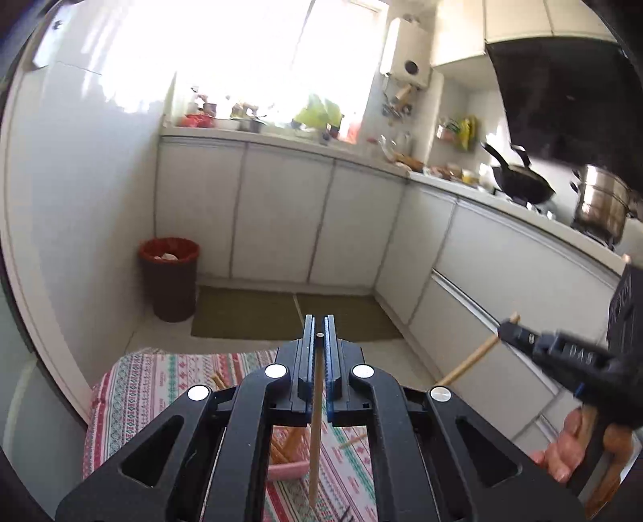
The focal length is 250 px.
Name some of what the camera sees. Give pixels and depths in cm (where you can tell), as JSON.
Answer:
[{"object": "patterned tablecloth", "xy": [133, 394], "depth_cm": 34.0}, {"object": "red-rimmed bin", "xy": [169, 277], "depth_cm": 81.7}, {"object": "steel pot", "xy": [601, 207]}, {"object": "pink lattice holder", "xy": [283, 470], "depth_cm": 25.6}, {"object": "thin wooden chopstick", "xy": [316, 434]}, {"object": "wok", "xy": [519, 185], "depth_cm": 73.7}]

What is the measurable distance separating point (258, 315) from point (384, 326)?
644 mm

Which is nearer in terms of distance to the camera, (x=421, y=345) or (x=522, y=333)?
(x=522, y=333)

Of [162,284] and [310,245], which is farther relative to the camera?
[310,245]

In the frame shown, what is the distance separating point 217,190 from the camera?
0.992 meters

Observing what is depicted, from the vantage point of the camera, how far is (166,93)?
702mm

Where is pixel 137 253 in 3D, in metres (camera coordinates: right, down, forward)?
(-0.748, -0.036, 0.803)

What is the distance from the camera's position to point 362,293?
146.4cm

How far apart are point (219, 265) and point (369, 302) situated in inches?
34.27

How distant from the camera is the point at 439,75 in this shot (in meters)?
1.218

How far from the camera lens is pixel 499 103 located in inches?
40.75

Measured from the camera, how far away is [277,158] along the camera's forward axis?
100.3 centimetres

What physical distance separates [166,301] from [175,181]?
1.702ft

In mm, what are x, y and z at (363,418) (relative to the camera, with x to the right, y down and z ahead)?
(13, 49, 67)

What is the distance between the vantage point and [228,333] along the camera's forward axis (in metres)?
0.955

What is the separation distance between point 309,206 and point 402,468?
1.146m

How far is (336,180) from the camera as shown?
111.6 centimetres

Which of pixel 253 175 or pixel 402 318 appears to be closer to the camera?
pixel 253 175
